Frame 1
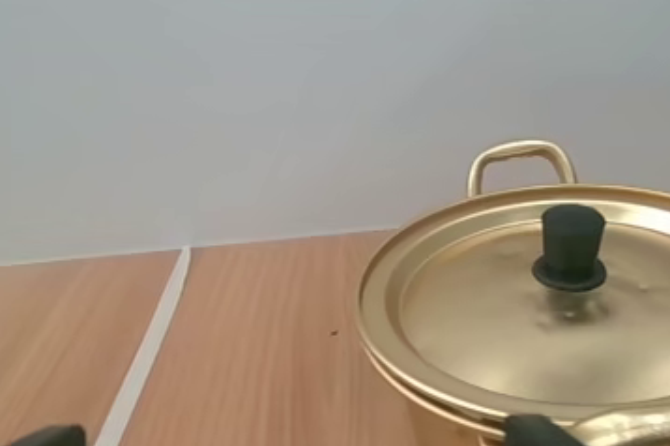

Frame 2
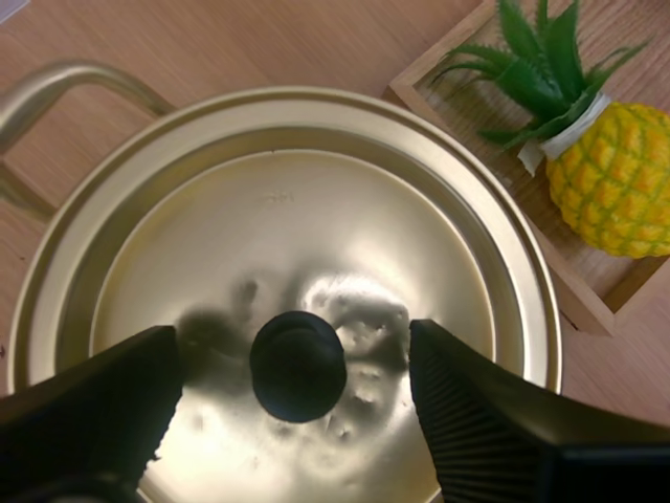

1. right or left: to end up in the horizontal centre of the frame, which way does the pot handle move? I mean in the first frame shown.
left
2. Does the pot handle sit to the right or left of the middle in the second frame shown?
left
